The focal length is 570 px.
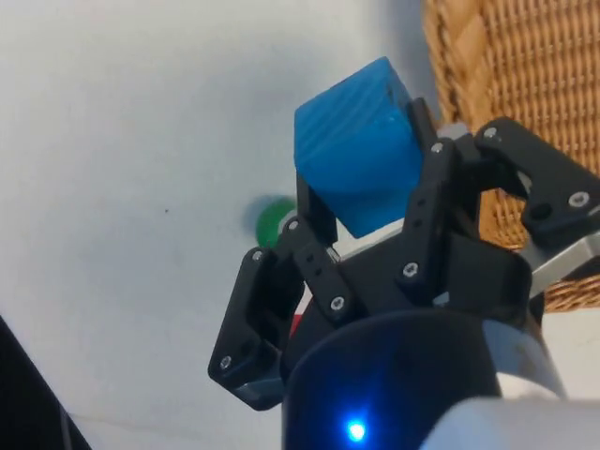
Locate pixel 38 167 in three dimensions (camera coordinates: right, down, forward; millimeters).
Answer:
(-192, -50, 420)

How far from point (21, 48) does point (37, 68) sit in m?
0.01

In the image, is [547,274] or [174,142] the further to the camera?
[174,142]

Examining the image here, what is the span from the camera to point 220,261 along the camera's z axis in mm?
478

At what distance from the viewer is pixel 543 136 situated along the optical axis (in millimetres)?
382

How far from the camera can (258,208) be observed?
442 mm

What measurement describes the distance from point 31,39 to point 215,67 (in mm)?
115

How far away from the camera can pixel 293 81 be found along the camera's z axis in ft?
1.23

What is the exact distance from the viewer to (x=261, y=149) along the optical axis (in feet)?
1.34

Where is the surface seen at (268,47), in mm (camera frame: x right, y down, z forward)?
(-21, -118, 360)

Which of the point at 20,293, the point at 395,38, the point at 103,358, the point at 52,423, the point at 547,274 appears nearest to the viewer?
the point at 547,274

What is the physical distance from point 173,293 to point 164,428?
21.9 centimetres

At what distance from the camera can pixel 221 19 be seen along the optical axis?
350 millimetres

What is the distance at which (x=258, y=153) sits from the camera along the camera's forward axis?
0.41m

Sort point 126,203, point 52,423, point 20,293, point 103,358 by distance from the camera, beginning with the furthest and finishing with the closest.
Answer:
point 52,423 → point 103,358 → point 20,293 → point 126,203

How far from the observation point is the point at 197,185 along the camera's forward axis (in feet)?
1.41

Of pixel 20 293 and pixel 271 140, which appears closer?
pixel 271 140

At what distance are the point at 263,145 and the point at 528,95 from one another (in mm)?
177

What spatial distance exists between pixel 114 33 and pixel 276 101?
0.11 m

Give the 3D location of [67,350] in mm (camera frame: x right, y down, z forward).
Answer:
(-226, 111, 556)

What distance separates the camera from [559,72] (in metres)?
0.35

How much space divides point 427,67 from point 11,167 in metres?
0.30

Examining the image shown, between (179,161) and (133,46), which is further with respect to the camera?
(179,161)
